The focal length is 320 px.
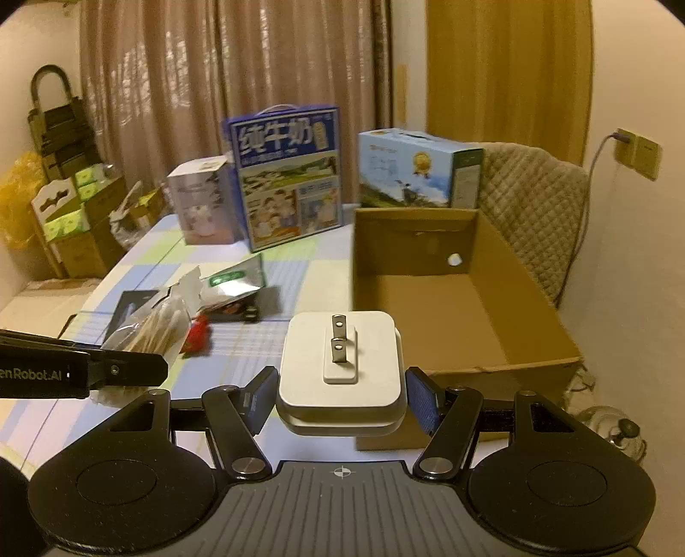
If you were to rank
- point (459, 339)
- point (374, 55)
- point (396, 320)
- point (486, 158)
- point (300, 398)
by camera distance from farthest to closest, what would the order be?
1. point (374, 55)
2. point (486, 158)
3. point (396, 320)
4. point (459, 339)
5. point (300, 398)

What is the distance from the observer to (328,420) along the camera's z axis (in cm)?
11.9

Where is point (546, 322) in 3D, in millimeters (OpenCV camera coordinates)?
(219, 27, 291)

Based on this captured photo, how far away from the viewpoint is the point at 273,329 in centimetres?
47.3

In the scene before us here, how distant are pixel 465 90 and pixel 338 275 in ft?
1.857

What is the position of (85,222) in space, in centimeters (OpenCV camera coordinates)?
(-103.7, -30.5, 97.5)

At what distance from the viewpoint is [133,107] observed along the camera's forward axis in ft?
4.330

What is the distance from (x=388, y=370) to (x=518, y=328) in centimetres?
31.3

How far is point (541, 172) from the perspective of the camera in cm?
68.6

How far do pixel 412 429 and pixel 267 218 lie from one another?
49.9 centimetres

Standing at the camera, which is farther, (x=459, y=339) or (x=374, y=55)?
(x=374, y=55)

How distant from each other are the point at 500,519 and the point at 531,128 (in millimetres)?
926

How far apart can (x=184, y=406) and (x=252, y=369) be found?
348 mm

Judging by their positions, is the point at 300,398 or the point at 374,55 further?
the point at 374,55

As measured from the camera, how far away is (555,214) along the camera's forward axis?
0.735m

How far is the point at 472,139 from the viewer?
2.308 ft

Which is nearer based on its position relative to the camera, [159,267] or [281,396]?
[281,396]

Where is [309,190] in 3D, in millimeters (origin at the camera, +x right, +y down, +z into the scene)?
(-65, -222, 639)

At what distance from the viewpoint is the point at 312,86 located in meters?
1.322

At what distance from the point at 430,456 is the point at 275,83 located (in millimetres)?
1686

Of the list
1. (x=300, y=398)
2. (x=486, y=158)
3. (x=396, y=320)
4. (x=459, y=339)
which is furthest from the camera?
(x=486, y=158)

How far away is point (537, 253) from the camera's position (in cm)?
79.7

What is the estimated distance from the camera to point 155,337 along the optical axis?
156 mm
